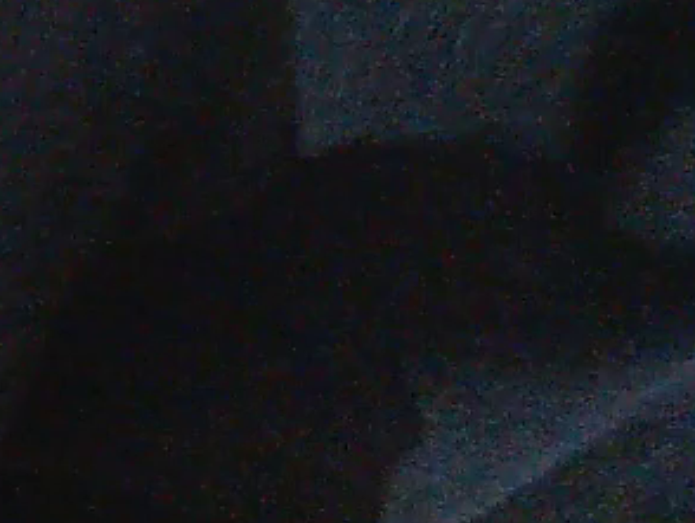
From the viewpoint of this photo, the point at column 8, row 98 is 3in away.
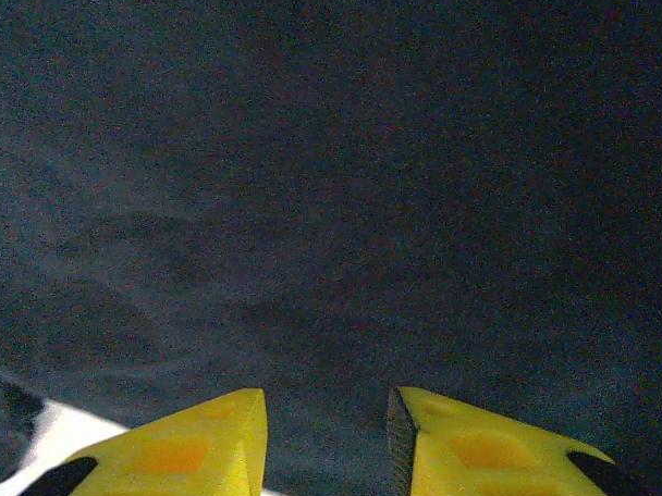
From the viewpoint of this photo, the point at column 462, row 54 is 4in away.
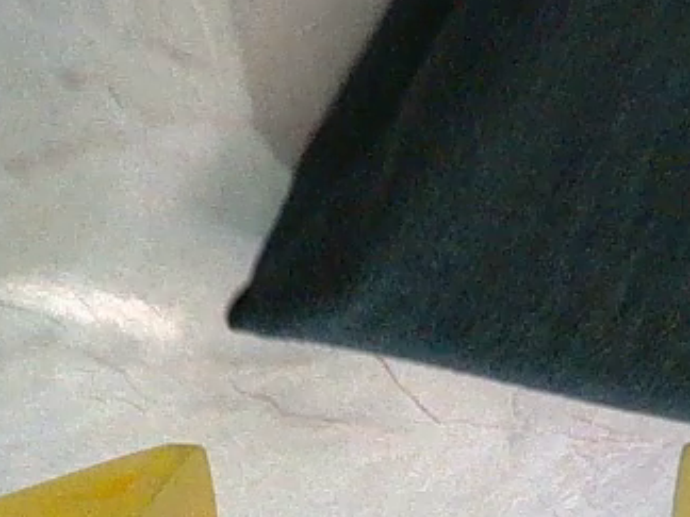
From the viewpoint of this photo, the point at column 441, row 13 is 4in away.
